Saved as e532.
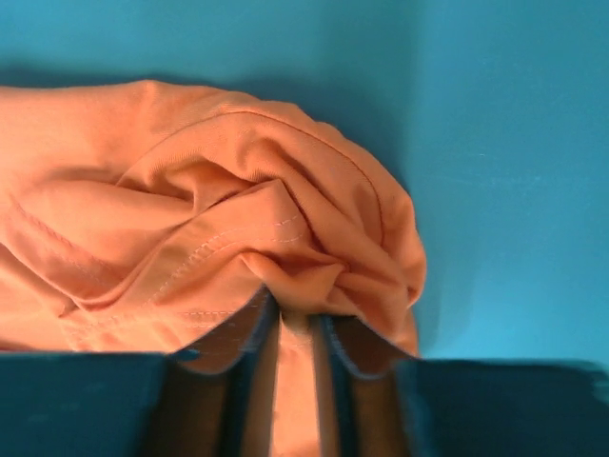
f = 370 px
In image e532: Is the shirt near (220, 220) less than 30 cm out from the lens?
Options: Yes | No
Yes

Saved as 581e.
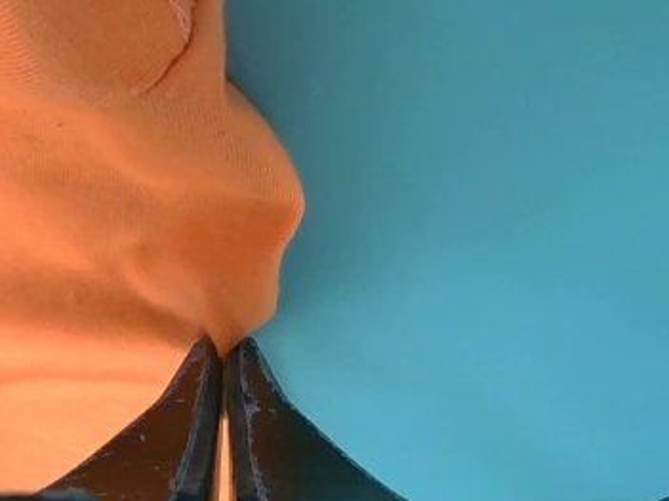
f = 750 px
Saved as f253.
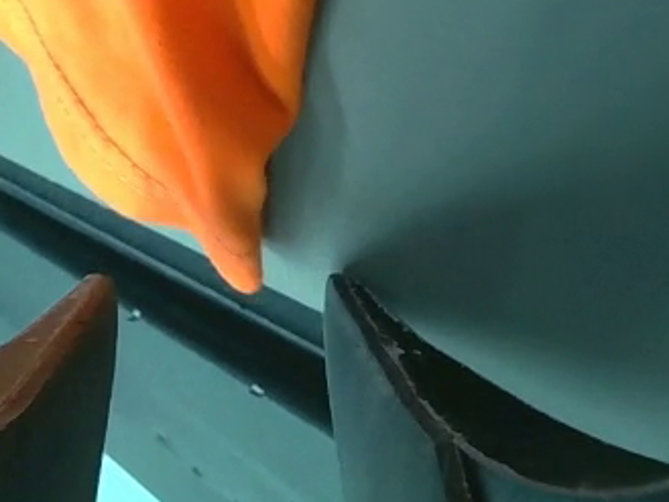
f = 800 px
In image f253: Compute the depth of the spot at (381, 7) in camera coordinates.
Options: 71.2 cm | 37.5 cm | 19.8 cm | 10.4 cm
10.4 cm

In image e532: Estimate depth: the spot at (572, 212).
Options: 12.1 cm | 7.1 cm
12.1 cm

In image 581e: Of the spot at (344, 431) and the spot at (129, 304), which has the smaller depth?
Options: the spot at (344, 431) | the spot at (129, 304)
the spot at (129, 304)

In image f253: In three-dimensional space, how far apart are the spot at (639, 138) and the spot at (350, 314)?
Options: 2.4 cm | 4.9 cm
4.9 cm

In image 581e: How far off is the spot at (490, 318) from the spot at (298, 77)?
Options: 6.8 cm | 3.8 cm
6.8 cm

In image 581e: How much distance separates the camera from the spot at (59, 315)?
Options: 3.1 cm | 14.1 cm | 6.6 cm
14.1 cm

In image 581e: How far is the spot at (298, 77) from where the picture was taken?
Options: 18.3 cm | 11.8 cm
11.8 cm

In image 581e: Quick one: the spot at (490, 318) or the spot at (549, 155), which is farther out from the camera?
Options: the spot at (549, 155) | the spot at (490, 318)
the spot at (490, 318)

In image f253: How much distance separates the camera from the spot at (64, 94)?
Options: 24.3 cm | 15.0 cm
15.0 cm

